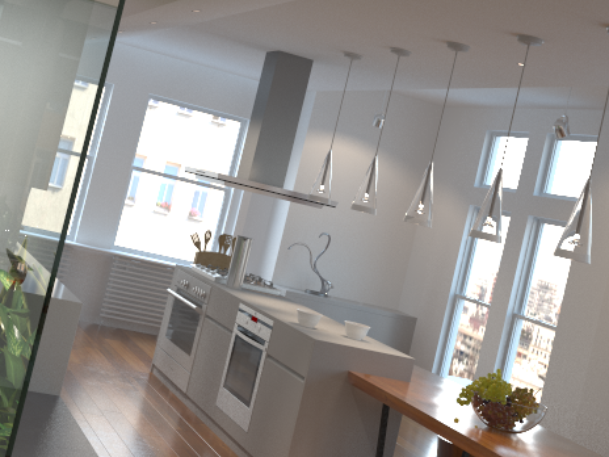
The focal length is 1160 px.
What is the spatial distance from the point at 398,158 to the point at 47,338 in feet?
19.8

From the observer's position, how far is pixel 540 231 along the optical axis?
9.38 m

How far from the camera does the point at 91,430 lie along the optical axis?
661cm

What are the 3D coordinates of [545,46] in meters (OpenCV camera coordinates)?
(1.18, -0.89, 5.67)

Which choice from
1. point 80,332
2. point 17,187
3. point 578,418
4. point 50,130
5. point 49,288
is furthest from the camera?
point 80,332

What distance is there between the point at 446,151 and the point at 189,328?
3.71 meters

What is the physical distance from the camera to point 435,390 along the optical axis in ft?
20.6

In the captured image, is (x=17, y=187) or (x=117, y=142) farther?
(x=117, y=142)

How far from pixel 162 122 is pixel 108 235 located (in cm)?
117

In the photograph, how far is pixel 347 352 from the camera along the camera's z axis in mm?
6228

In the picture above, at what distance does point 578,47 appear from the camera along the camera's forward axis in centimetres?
551

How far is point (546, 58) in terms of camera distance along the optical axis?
6.00 metres

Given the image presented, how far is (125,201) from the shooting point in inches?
424

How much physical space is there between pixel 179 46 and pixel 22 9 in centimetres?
530

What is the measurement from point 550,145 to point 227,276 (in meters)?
3.04

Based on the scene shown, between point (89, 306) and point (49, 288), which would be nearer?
point (49, 288)

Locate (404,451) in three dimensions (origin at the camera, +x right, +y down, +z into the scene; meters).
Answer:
(0.69, 1.53, 8.28)

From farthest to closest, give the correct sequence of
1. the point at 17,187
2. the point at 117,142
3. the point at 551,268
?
the point at 117,142 > the point at 551,268 > the point at 17,187

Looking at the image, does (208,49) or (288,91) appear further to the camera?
(208,49)

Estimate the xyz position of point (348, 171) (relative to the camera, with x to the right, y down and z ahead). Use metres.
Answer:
(0.41, -0.53, 10.82)

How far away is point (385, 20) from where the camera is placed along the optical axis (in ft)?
19.6

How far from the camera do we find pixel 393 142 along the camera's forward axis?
11.0 metres

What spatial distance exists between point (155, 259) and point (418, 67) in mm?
4192
